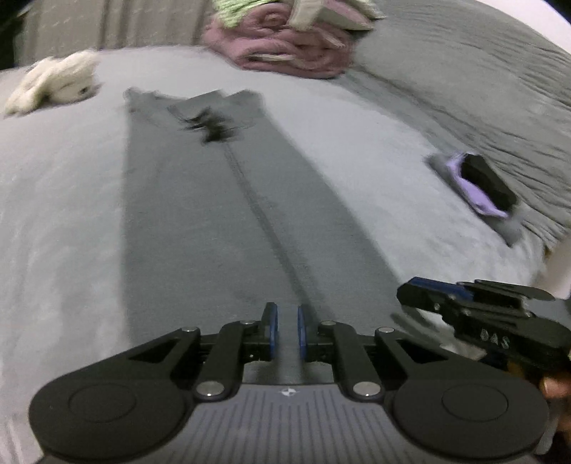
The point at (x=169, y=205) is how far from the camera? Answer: 9.6 inches from the camera.
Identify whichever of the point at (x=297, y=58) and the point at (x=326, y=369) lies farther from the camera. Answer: The farther one is the point at (x=297, y=58).
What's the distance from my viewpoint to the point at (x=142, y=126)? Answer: Roughly 13.3 inches.
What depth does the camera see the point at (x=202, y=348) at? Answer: It's about 3.5 inches away.
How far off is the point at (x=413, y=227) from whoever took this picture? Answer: That's 13.9 inches.
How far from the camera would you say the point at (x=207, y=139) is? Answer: Depth: 13.3 inches.
